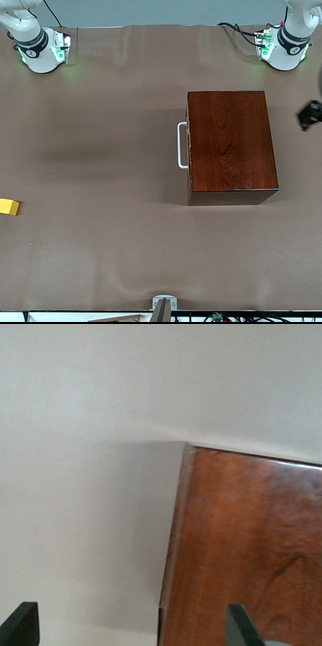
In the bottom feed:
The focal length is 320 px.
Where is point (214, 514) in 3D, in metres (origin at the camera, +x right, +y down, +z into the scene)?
(0.067, 0.038, 0.401)

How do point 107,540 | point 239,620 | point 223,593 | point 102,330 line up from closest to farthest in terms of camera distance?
point 239,620 → point 223,593 → point 102,330 → point 107,540

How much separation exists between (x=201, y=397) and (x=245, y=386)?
3.13 inches

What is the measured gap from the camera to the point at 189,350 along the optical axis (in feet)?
1.893

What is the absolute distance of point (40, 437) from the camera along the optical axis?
1.990ft

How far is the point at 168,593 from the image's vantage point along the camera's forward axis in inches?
16.89

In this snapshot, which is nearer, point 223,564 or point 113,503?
point 223,564

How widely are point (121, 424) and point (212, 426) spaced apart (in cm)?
16.7

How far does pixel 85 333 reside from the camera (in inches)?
22.73

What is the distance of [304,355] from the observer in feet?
1.881

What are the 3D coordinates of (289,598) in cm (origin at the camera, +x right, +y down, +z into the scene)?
(16.9, 14.9, 41.5)

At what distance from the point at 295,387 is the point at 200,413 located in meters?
0.175

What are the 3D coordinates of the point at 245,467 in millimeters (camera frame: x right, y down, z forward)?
(102, -20, 391)

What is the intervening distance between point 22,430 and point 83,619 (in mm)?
407

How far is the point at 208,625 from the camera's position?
0.424 m

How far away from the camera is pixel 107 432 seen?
0.602 m

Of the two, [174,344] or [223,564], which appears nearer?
[223,564]

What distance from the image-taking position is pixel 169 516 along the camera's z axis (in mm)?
621

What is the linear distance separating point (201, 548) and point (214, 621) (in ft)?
0.347

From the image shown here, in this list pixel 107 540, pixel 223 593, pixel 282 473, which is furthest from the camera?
pixel 107 540

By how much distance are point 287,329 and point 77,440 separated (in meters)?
0.422

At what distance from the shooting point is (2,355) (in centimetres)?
58.6

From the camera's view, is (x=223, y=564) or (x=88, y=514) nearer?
(x=223, y=564)
